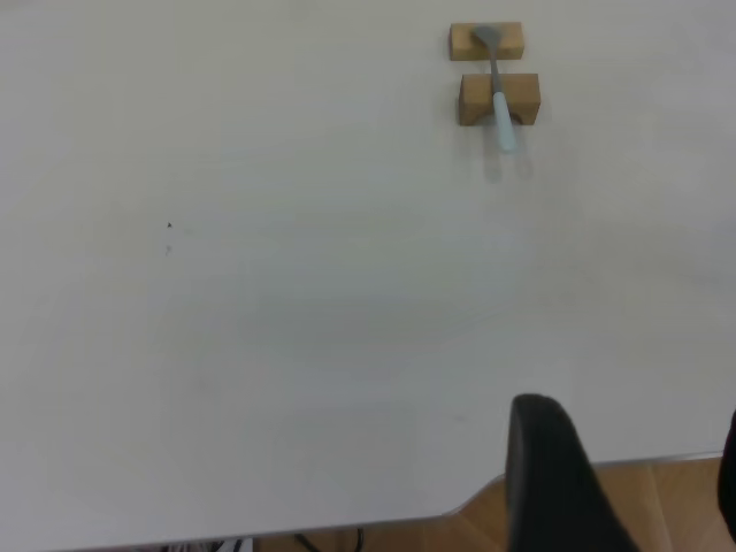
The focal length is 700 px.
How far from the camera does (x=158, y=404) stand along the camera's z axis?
486mm

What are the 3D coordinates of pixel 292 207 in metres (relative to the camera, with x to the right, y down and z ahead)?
(-0.066, -0.061, 0.556)

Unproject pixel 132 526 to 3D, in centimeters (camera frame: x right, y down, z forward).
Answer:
(-15.4, 15.4, 45.2)

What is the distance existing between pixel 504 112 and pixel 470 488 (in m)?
0.284

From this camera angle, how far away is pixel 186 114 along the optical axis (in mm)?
598

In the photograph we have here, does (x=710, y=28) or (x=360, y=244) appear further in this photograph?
(x=710, y=28)

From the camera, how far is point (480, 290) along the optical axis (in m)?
0.520

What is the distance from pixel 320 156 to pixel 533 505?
50.9cm

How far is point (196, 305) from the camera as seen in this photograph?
51.9 cm

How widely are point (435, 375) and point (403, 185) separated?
161 millimetres

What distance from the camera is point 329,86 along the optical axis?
1.997ft

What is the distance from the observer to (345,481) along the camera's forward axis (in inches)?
18.16

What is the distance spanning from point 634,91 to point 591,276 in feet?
0.606

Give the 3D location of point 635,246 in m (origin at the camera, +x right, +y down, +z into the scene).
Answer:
(0.196, -0.029, 0.534)

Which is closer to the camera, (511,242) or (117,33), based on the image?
(511,242)

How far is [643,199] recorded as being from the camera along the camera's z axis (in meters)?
0.552

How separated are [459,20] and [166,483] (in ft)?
1.515

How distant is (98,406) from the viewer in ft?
1.597

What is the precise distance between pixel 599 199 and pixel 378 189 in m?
0.173

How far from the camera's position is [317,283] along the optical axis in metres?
0.525

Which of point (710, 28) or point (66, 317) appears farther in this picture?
point (710, 28)
